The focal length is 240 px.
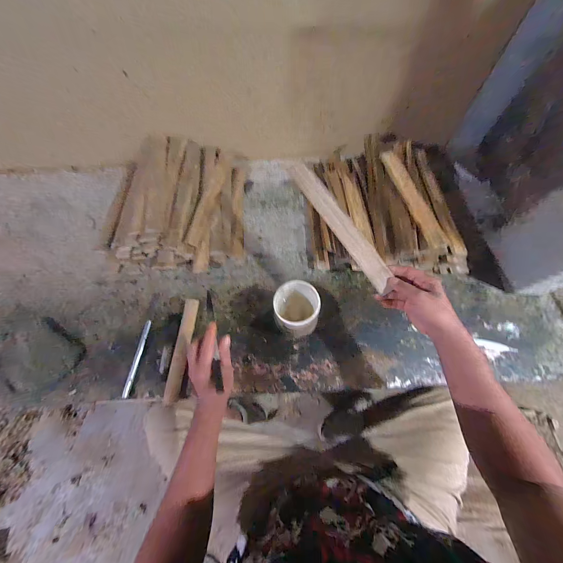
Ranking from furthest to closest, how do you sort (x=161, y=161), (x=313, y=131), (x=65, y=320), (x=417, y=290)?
1. (x=313, y=131)
2. (x=161, y=161)
3. (x=65, y=320)
4. (x=417, y=290)

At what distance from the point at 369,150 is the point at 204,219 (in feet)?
1.68

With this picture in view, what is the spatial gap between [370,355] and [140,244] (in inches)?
24.90

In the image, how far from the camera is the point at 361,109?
29.49 inches

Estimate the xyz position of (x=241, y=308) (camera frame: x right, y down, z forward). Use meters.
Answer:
(-0.101, 0.068, 0.614)

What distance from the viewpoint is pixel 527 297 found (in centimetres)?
60.6

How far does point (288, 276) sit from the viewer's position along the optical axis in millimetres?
650

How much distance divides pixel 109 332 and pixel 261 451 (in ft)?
1.46

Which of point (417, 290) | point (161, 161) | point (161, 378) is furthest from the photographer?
point (161, 161)

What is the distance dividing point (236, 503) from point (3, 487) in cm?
100.8

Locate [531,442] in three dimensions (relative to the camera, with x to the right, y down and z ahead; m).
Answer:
(0.329, 0.212, 0.319)

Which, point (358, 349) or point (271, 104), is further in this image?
point (271, 104)

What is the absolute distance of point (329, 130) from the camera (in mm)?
778

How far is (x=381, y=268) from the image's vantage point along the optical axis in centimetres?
44.8

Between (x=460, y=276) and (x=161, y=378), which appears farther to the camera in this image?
(x=460, y=276)

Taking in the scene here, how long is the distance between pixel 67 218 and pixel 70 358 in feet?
1.46

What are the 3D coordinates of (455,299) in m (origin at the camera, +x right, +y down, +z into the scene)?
(0.436, 0.044, 0.608)

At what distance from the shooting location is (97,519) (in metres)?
0.82

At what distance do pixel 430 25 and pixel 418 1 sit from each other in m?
0.06

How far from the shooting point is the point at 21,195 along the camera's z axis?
0.79 metres

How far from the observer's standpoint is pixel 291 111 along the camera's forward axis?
0.73m

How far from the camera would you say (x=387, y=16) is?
594mm

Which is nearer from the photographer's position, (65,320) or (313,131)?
(65,320)
